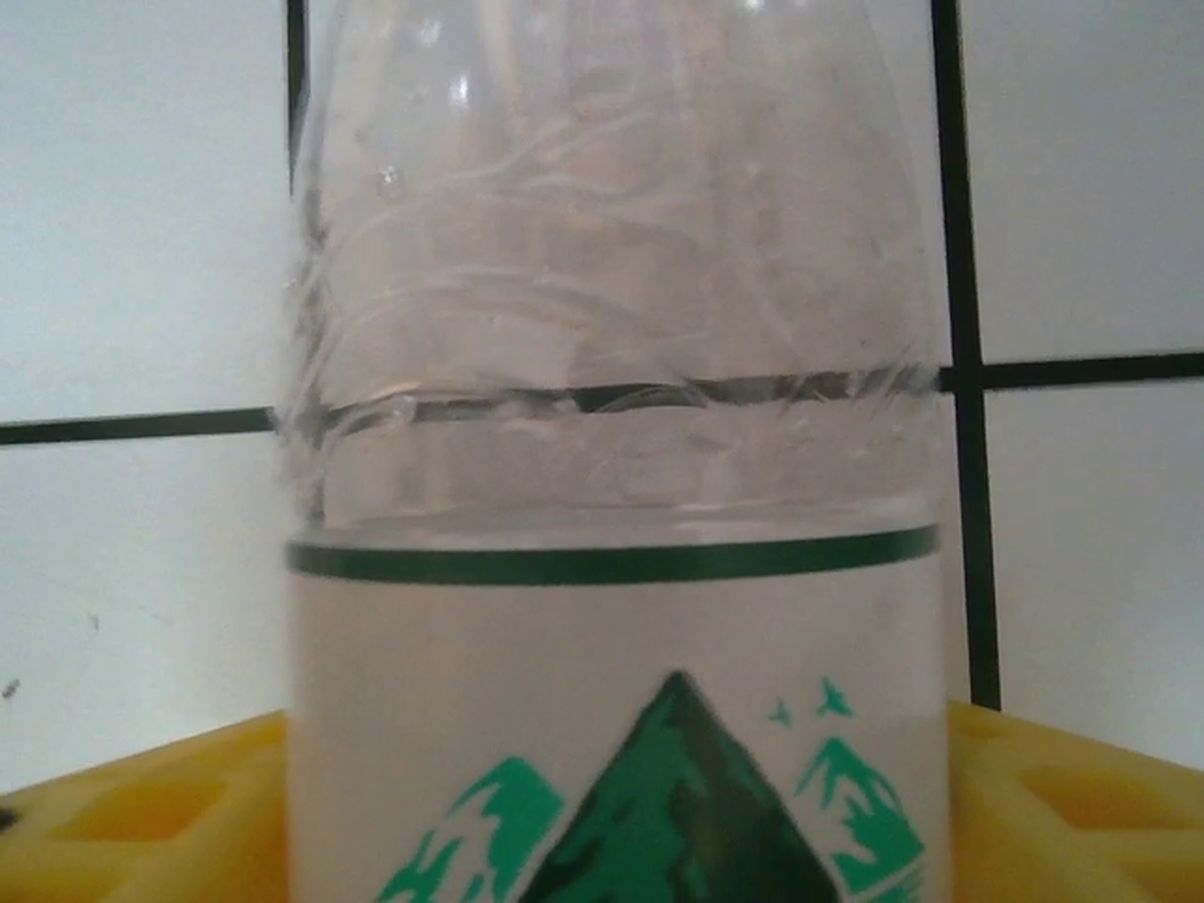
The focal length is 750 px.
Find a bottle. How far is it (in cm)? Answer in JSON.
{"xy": [608, 412], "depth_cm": 10.9}
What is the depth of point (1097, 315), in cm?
10.1
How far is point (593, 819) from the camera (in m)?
0.056
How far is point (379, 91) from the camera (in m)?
0.118
